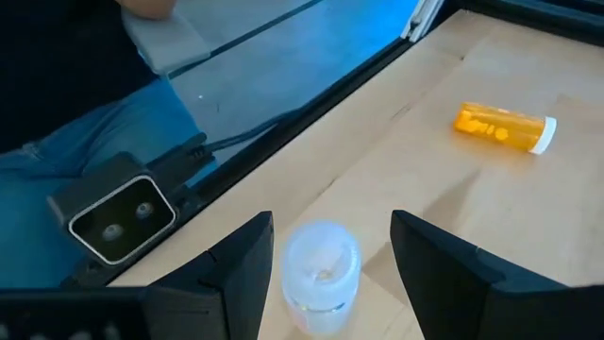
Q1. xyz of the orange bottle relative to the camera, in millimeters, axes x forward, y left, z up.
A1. (217, -154, 28)

